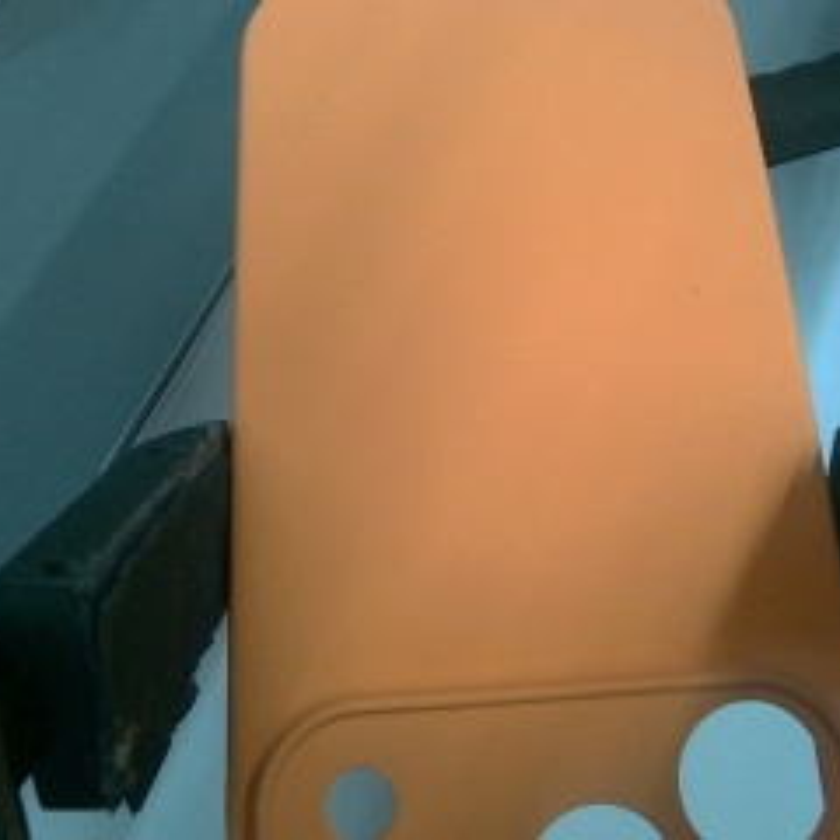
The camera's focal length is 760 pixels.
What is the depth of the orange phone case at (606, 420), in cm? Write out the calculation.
True span ≈ 6.6 cm
Edges: (236, 420), (810, 420)
Span in pixels = 810 - 236 = 574 px
Distance = focal length × true span / span in pixels = 760 × 6.6 / 574 = 8.7 cm
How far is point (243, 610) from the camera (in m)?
0.08
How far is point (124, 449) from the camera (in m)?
0.17
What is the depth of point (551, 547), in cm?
8.2
